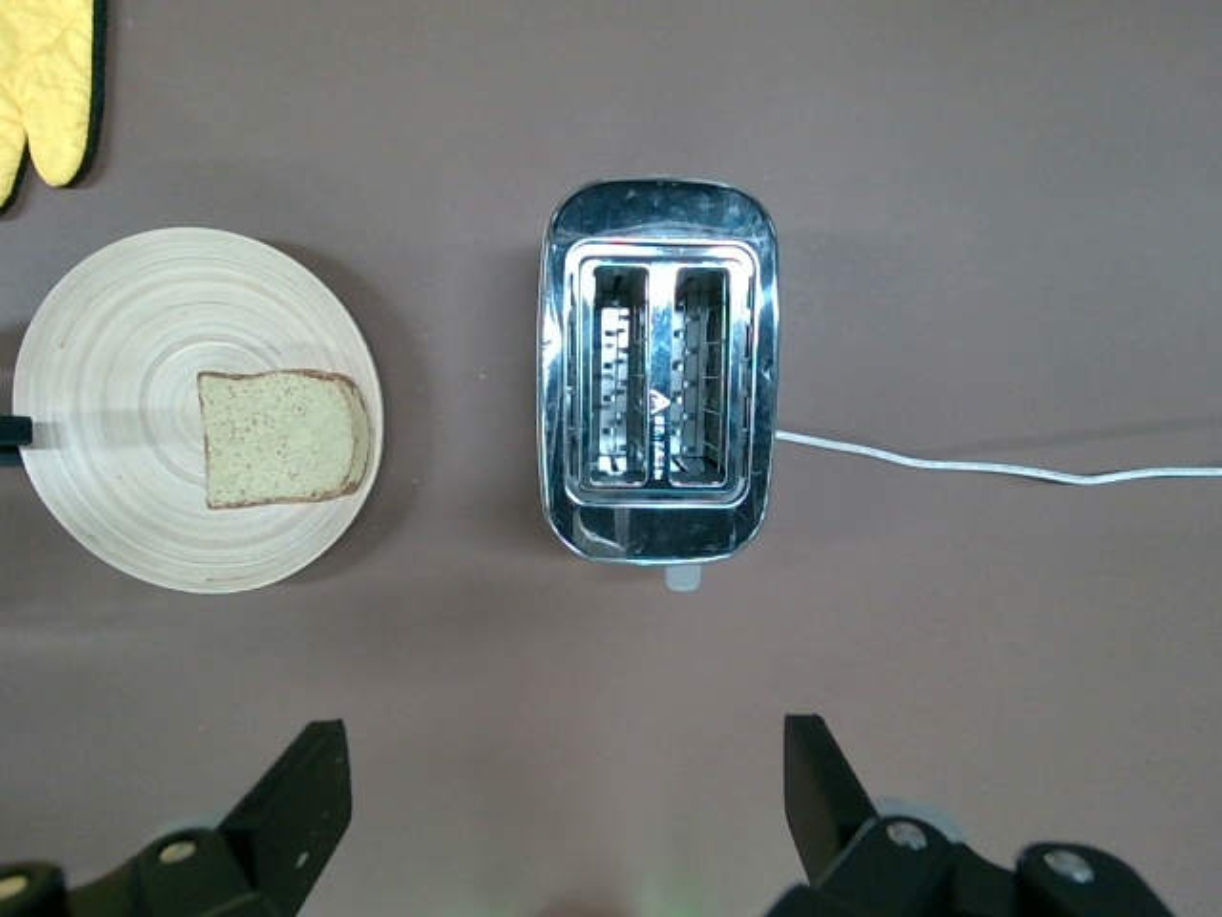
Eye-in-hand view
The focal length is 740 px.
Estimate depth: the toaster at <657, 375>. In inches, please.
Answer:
18.8 inches
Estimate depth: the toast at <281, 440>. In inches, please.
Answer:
23.9 inches
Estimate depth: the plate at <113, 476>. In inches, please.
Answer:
24.6 inches
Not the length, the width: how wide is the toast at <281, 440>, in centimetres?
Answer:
13.8 centimetres
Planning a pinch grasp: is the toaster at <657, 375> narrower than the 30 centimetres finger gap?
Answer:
yes
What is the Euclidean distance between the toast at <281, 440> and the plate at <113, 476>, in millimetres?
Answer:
158 millimetres
